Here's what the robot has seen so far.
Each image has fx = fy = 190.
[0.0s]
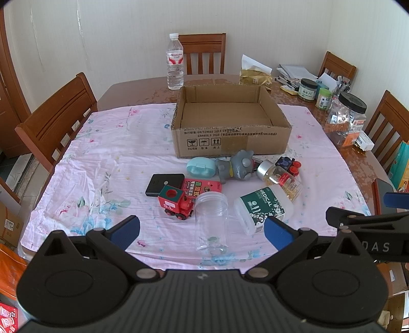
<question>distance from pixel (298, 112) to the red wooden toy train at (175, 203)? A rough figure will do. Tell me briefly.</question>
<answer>Just about 0.52 m.</answer>
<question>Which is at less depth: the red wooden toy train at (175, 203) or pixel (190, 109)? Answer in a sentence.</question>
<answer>I'd say the red wooden toy train at (175, 203).</answer>
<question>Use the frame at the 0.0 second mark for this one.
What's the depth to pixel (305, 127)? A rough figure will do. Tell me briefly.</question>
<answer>Roughly 0.50 m from the viewpoint.</answer>
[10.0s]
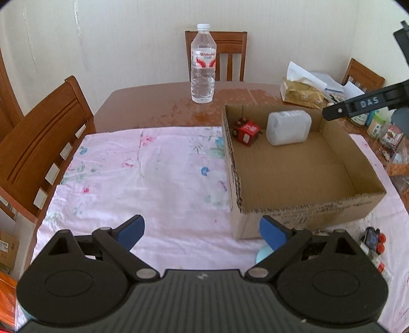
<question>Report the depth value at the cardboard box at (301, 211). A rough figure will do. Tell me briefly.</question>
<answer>Maybe 0.19 m.</answer>
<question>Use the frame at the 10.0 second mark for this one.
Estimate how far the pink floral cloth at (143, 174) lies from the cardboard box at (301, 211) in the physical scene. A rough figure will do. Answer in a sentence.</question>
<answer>It's about 0.25 m.</answer>
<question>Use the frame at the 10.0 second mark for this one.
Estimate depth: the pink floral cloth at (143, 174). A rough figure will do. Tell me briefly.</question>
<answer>0.32 m or so.</answer>
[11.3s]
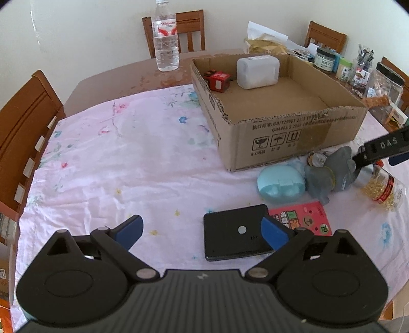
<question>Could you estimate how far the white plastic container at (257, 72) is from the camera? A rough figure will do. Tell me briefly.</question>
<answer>Looks like 0.32 m.</answer>
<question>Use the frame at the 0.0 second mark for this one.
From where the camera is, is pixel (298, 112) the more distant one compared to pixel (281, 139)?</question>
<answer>Yes</answer>
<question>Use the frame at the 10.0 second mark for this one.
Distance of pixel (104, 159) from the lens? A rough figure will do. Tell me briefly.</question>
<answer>0.35 m from the camera.</answer>
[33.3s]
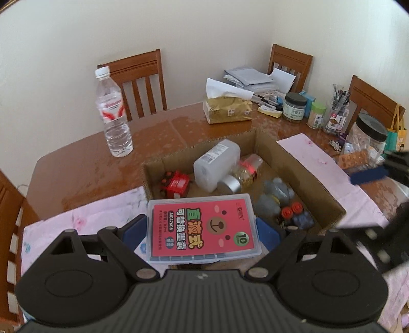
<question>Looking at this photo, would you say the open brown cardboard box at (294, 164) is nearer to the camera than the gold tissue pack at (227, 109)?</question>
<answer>Yes</answer>
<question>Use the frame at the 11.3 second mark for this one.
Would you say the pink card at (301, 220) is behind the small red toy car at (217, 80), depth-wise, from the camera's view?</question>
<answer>No</answer>
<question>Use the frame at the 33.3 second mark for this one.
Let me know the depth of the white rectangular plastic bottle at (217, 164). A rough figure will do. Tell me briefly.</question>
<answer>Approximately 0.31 m.</answer>
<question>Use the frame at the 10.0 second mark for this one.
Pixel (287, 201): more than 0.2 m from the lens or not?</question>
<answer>Yes</answer>
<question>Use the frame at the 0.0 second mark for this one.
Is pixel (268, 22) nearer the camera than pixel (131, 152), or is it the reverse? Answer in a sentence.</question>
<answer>Pretty sure it's pixel (131, 152).</answer>
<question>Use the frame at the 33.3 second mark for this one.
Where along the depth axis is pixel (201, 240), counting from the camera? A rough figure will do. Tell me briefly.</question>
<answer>0.13 m or so.</answer>
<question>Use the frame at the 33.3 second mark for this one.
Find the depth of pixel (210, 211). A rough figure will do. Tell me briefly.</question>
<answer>0.14 m or so.</answer>
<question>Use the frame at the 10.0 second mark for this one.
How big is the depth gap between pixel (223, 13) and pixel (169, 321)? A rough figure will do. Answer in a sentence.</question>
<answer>That's about 0.83 m.</answer>
